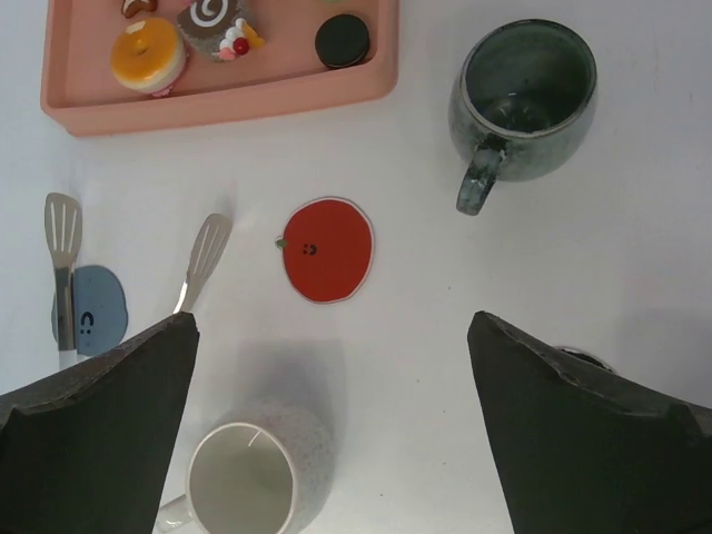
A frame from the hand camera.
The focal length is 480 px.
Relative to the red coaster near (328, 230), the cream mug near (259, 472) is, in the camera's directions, 54 mm left, 192 mm down and 27 mm back.
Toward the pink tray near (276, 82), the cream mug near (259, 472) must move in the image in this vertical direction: up.
